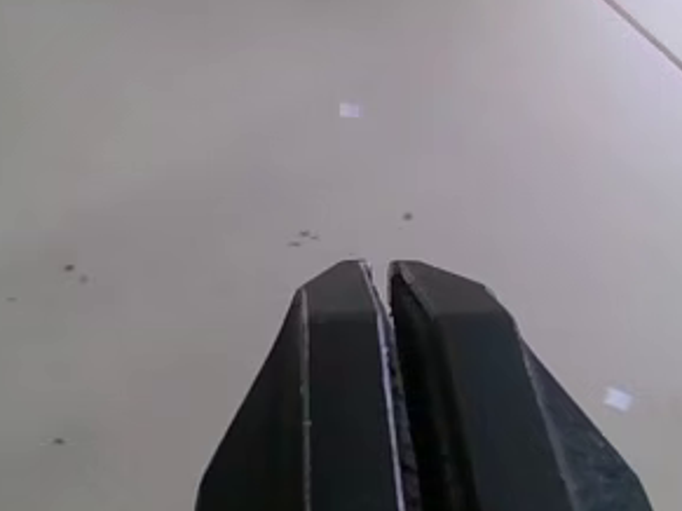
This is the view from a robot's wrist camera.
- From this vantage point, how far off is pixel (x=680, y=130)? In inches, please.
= 10.2
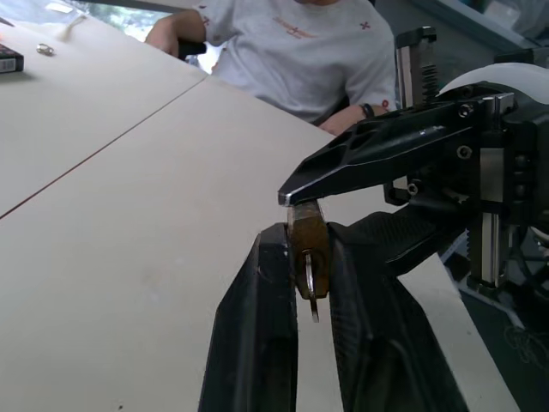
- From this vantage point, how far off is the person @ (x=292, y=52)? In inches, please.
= 30.9
